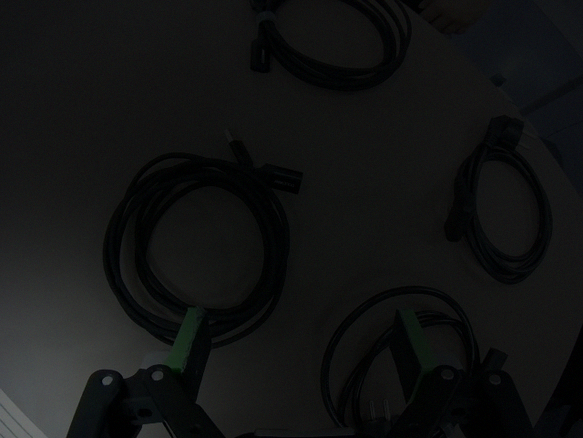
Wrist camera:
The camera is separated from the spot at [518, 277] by 11.5 inches.
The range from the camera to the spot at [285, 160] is 10.4 inches.
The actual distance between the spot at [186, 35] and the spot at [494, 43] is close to 80.7 inches.
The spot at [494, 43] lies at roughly 60.0 inches from the camera.
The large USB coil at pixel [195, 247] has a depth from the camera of 9.6 inches.
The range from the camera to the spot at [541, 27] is 67.0 inches.
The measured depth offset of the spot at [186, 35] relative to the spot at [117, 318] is 1.5 inches.
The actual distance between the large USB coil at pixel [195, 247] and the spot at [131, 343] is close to 3.7 inches.
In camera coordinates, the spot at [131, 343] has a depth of 8.9 inches.
